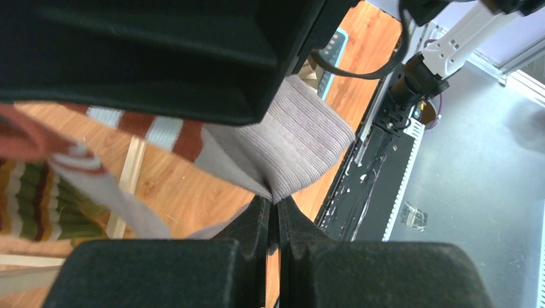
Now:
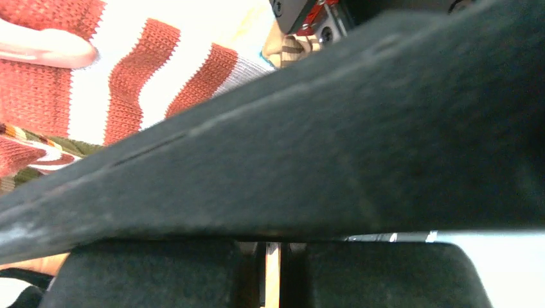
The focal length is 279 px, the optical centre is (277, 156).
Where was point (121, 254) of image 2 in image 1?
on the gripper
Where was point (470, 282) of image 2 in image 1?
on the gripper
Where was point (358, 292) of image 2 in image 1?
on the gripper
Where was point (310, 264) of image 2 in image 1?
on the gripper
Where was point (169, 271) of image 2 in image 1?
on the gripper
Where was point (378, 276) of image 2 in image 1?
on the gripper
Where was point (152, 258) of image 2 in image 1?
on the gripper
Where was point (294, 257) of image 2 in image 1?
on the gripper
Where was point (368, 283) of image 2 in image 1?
on the gripper
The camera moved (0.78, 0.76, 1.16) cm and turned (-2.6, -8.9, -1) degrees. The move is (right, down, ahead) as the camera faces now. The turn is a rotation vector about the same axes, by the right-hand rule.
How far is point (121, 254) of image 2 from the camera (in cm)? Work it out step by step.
In image 1: it moves with the camera, so can't triangulate
Depth: about 3.3 cm
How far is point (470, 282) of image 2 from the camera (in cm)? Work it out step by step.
In image 1: it moves with the camera, so can't triangulate
Depth: about 3.1 cm
